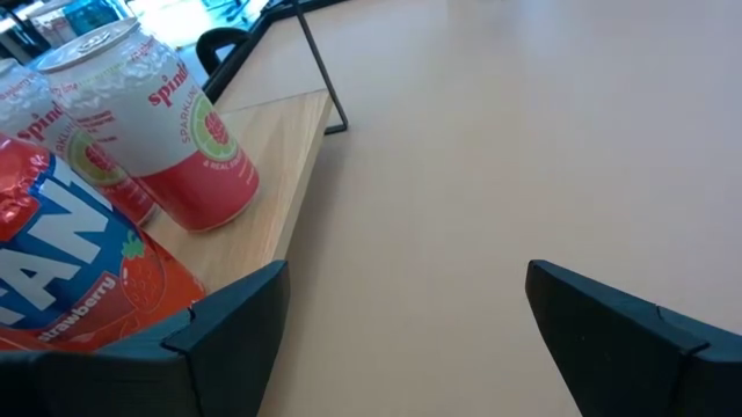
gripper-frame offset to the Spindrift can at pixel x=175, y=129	12.1 centimetres left / 2.8 centimetres up / 11.4 centimetres forward
